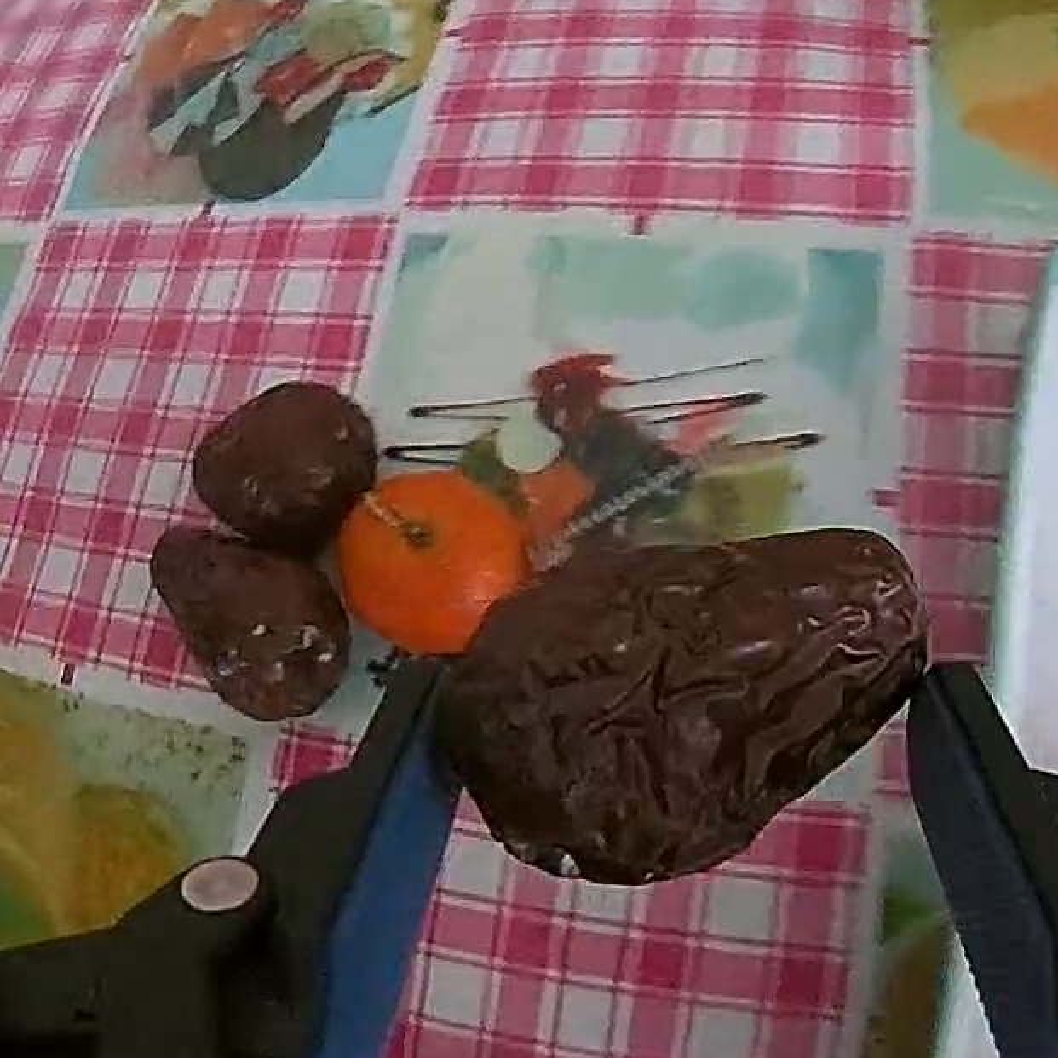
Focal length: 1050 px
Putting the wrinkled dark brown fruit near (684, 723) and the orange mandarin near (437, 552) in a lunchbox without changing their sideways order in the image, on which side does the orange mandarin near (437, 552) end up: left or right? left
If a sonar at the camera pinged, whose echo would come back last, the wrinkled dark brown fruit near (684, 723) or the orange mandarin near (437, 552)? the orange mandarin
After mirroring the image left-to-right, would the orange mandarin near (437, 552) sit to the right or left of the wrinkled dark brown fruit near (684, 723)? right
